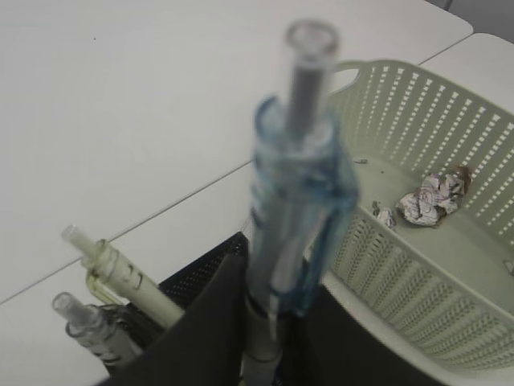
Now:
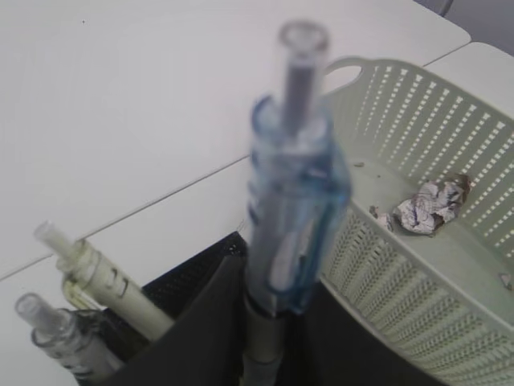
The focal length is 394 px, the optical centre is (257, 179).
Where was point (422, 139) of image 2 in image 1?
[422, 134]
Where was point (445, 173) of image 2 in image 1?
[446, 166]
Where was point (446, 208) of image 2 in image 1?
[449, 200]
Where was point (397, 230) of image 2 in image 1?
[401, 223]
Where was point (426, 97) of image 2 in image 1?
[423, 94]
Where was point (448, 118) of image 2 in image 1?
[446, 113]
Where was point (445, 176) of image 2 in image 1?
[446, 169]
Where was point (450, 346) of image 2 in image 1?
[449, 331]
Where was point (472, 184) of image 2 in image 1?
[473, 175]
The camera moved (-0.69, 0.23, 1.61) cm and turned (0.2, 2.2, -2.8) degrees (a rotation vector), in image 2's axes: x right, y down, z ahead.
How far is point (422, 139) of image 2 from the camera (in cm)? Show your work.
In image 1: (422, 134)
Lens distortion: small
Without the rotation = (422, 134) rotated by (-0.2, -2.2, 2.8) degrees = (406, 144)
Disparity in x = 406 − 422 = -16 px
Pixels from centre = 406 − 257 = 149 px
Depth = (focal length × move right − pixels from centre × move ahead) / disparity = (394 × (-0.69) − 149 × 1.61) / (-16) = (-271.86 − 239.89) / (-16) = -511.75 / (-16) = 32.0 cm
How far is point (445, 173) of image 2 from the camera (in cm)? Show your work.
In image 1: (446, 166)
Lens distortion: small
Without the rotation = (446, 166) rotated by (-0.2, -2.2, 2.8) degrees = (428, 176)
Disparity in x = 428 − 445 = -17 px
Pixels from centre = 428 − 257 = 171 px
Depth = (focal length × move right − pixels from centre × move ahead) / disparity = (394 × (-0.69) − 171 × 1.61) / (-17) = (-271.86 − 275.31) / (-17) = -547.17 / (-17) = 32.2 cm
